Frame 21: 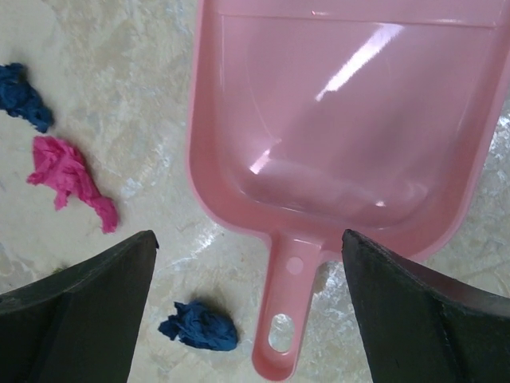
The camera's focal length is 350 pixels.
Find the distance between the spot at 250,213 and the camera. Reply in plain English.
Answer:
I'd say 20.1 centimeters.
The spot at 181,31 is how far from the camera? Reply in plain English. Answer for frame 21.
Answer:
Estimated at 19.8 centimeters.
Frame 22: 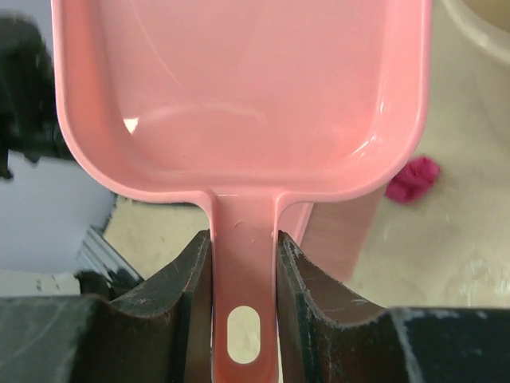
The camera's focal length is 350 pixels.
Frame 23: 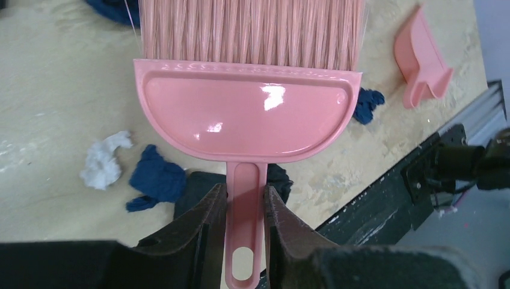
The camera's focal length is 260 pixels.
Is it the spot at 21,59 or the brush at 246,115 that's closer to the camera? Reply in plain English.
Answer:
It looks like the brush at 246,115 is nearer.
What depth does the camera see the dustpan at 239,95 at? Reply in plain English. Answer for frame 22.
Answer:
I'd say 15.0 centimeters.
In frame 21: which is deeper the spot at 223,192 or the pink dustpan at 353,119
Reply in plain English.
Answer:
The spot at 223,192 is further.
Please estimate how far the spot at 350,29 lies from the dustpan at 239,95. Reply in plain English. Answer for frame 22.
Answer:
It comes to 5.5 centimeters.
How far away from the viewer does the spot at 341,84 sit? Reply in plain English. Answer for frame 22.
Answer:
Approximately 15.2 centimeters.
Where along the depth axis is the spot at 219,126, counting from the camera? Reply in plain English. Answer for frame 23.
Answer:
That's 13.9 centimeters.
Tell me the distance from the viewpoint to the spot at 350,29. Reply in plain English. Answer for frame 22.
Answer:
Roughly 14.9 centimeters from the viewpoint.
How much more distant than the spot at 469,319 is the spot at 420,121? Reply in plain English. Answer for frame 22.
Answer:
That's about 9.8 centimeters.
